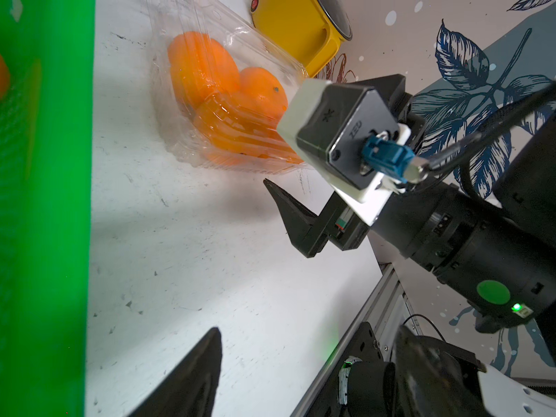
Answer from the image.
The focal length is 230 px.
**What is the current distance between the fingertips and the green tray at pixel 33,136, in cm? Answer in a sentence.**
Measured at the fingertips, my distance to the green tray is 13.5 centimeters.

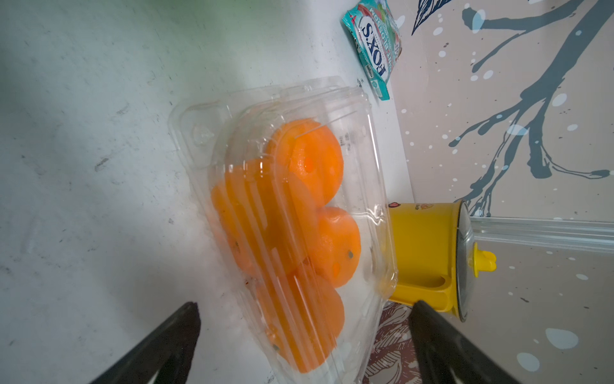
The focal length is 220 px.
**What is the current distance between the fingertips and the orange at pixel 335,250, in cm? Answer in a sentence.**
Measured at the fingertips, my distance to the orange at pixel 335,250 is 8.7 centimeters.

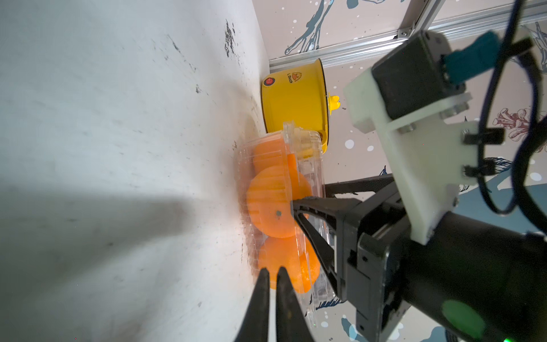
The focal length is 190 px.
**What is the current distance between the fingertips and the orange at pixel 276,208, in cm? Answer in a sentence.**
Measured at the fingertips, my distance to the orange at pixel 276,208 is 9.3 centimeters.

